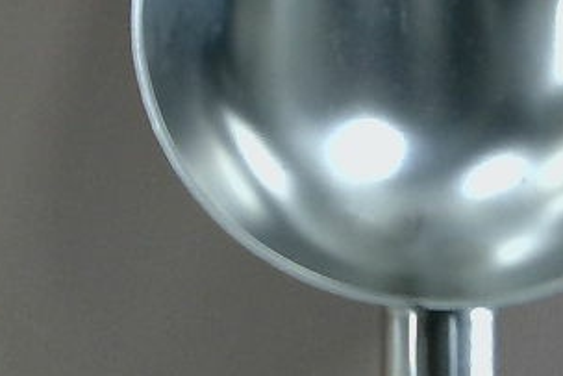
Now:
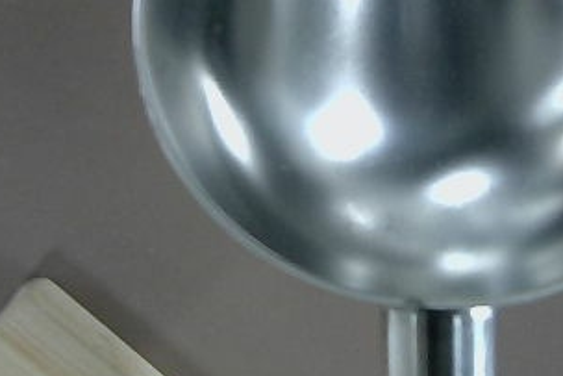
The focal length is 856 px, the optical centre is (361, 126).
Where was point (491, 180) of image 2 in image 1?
moved
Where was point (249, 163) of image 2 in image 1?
moved
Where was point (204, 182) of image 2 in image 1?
moved
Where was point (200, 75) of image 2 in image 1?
moved
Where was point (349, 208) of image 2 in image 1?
moved
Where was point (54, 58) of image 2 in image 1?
out of view
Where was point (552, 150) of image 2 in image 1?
moved
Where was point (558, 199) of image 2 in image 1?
moved
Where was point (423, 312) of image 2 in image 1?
on the gripper
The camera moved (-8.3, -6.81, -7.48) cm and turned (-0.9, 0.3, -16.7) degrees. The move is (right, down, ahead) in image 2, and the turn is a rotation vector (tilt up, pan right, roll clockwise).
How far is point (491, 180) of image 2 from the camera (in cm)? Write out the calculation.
Match in image 1: it moved, so can't triangulate
Depth by eye: about 13.7 cm
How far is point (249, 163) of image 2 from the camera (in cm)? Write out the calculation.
Match in image 1: it moved, so can't triangulate
Depth by eye: about 13.6 cm
